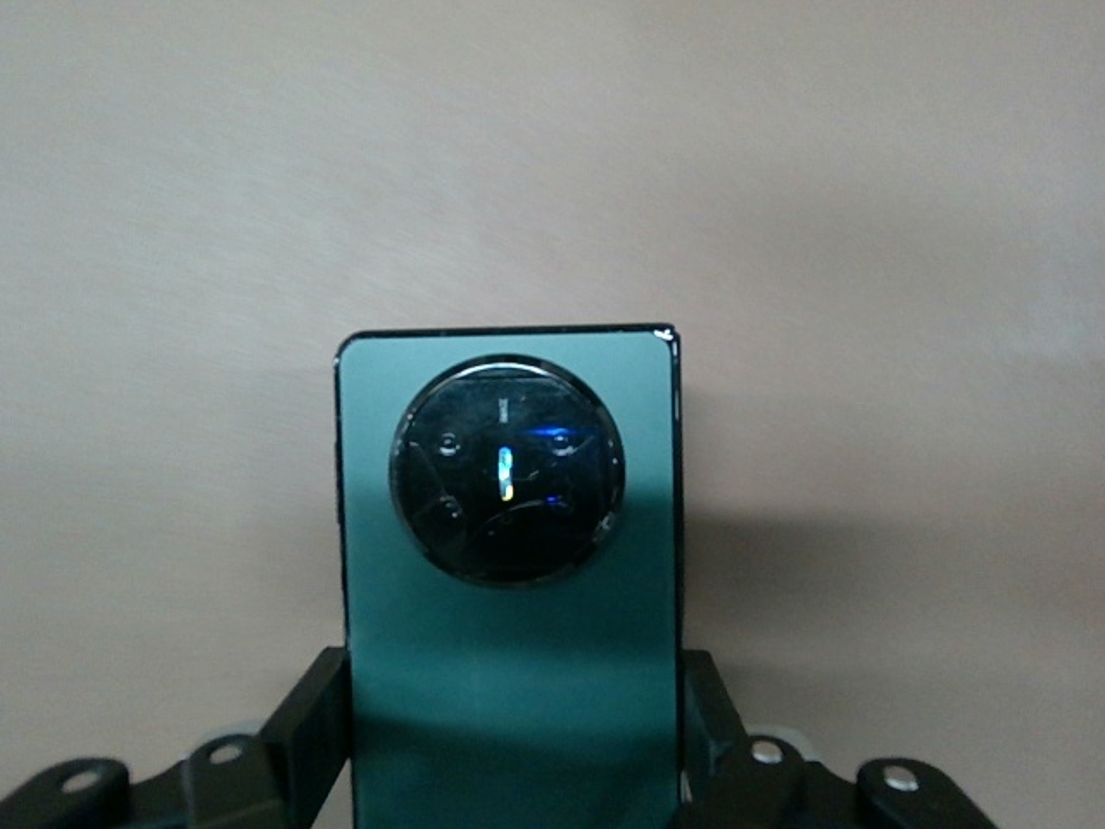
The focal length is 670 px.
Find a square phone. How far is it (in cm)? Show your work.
Position in the image: (511, 496)
Edges: (343, 583), (678, 576)
Apparent size = √((678 − 343)² + (583 − 576)²) = 335 px
Real size ≈ 6.6 cm
Distance = focal length × real size / apparent size = 670 × 6.6 / 335 = 13.2 cm
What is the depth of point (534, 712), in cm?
13.2
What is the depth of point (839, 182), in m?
0.195
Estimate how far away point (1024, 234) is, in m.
0.199
